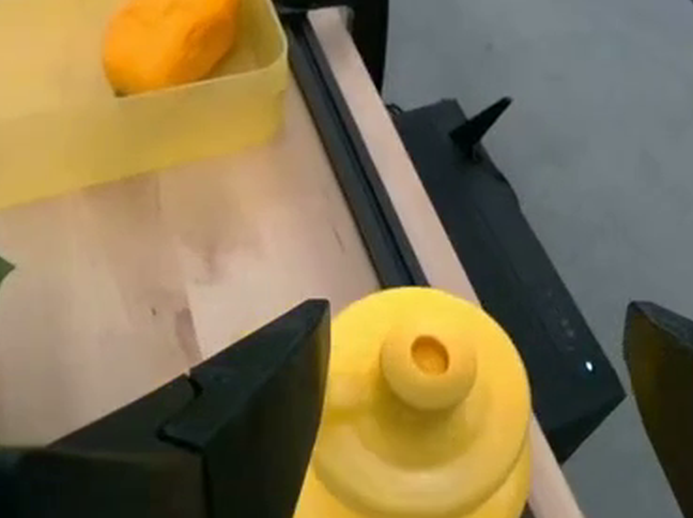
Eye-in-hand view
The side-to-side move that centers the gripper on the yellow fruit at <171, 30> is 150 mm to the left.
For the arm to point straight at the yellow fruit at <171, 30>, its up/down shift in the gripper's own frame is 35 mm up.
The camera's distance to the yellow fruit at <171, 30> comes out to 341 mm.
